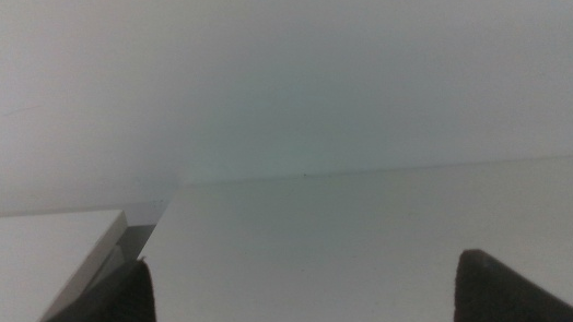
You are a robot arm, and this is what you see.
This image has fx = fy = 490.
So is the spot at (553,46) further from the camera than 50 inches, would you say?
no

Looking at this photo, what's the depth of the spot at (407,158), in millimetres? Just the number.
649

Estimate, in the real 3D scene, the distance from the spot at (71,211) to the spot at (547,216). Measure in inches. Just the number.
23.8

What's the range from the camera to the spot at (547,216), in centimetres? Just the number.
50.6

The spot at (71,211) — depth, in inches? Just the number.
27.7

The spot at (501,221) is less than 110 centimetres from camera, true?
yes

